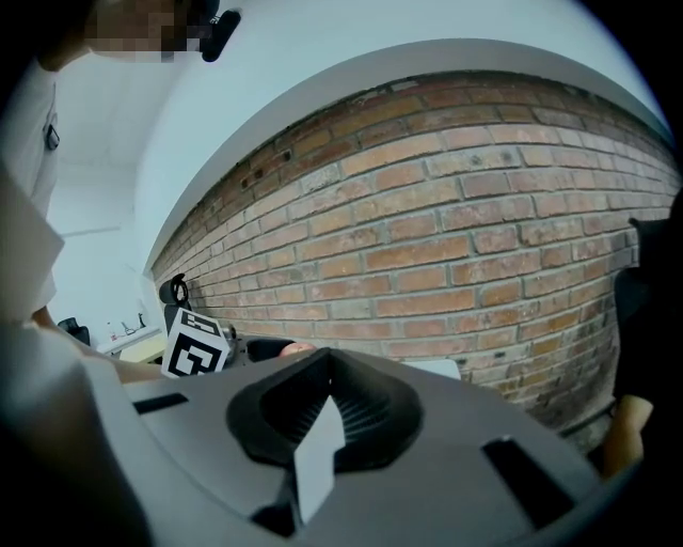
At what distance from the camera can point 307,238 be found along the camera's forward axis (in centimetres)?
41.1

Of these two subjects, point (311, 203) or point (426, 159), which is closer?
point (426, 159)

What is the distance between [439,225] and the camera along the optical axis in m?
0.29

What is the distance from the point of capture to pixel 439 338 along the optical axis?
0.33 meters

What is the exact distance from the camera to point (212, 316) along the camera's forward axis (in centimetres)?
69.6

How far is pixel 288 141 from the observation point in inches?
14.63

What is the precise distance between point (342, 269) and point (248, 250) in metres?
0.34

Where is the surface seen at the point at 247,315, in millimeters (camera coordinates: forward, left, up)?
(568, 359, -169)

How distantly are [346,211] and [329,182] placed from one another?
0.09m

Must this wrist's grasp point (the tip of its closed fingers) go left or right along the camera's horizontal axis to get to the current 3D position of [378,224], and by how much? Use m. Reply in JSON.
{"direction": "right", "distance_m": 0.091}

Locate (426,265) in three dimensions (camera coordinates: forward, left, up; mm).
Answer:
(315, -183, 14)

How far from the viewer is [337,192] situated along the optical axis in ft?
1.17

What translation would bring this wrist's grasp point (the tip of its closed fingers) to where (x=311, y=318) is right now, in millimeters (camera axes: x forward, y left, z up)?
(345, 75, -81)

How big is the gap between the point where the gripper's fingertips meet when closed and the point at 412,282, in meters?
0.28

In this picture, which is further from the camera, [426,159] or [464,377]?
[464,377]

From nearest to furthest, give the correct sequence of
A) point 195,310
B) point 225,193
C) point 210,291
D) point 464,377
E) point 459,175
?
point 459,175, point 464,377, point 225,193, point 210,291, point 195,310

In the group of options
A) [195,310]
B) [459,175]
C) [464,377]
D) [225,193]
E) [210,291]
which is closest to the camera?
[459,175]

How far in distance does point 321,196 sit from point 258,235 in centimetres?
24.4

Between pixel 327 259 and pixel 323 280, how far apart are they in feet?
0.18

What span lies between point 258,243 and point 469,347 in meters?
0.65

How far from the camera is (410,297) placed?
340mm

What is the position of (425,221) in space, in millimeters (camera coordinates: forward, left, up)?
(300, -176, 104)

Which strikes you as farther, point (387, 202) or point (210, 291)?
point (210, 291)

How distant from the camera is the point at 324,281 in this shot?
1.356 ft

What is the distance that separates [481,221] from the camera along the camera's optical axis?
0.26m

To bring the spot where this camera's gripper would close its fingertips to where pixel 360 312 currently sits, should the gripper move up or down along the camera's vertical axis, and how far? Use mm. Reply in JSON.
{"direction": "down", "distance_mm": 47}

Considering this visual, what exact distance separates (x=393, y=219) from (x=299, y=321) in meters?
0.38
